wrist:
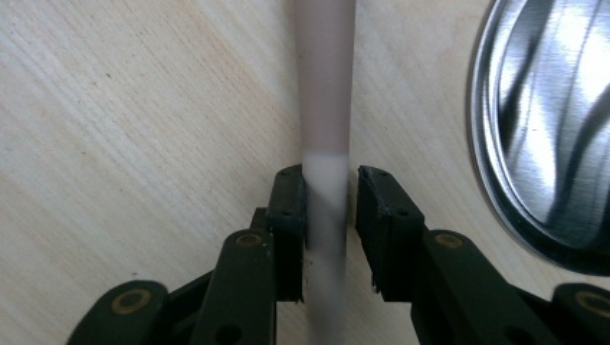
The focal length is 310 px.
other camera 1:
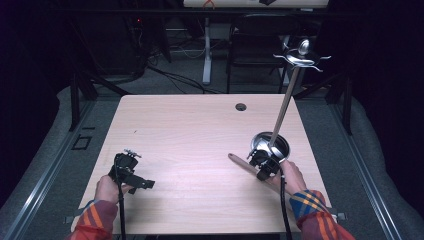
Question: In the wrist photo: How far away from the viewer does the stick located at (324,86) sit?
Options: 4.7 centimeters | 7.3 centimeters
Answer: 7.3 centimeters

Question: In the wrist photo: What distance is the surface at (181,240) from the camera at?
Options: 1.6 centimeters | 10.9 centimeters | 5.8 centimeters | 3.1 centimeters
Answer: 10.9 centimeters

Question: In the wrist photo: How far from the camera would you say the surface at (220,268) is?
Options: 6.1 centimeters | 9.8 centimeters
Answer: 6.1 centimeters

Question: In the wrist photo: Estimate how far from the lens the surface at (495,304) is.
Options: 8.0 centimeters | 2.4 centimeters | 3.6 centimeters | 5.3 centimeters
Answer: 5.3 centimeters

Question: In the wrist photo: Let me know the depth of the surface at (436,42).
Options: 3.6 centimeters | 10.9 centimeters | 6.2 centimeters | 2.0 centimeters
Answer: 10.9 centimeters

